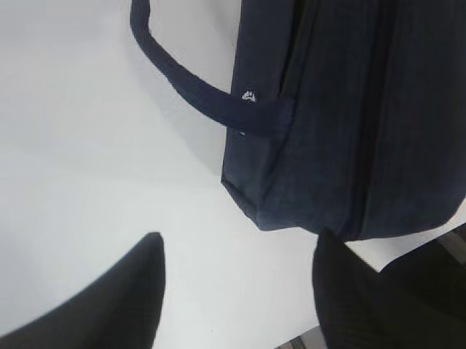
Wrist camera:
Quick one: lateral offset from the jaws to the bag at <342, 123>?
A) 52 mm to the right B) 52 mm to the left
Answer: A)
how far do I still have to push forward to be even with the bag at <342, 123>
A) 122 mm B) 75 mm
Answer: B)
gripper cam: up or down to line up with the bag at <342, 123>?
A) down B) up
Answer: B)
